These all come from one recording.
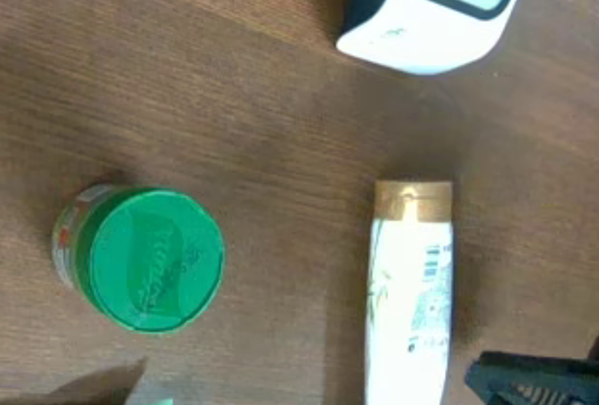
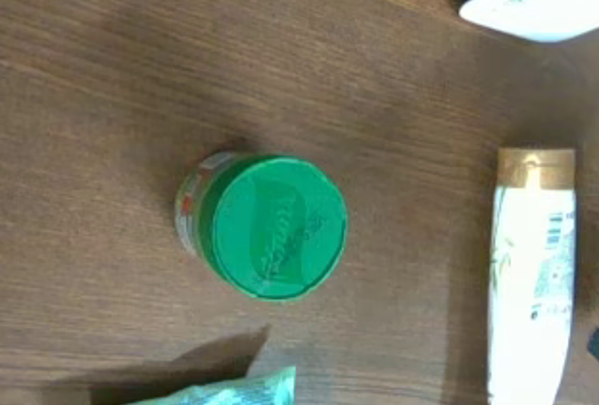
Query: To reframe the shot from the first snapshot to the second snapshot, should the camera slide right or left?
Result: Left.
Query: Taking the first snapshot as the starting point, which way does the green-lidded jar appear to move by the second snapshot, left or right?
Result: Right.
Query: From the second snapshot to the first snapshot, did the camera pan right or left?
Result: Right.
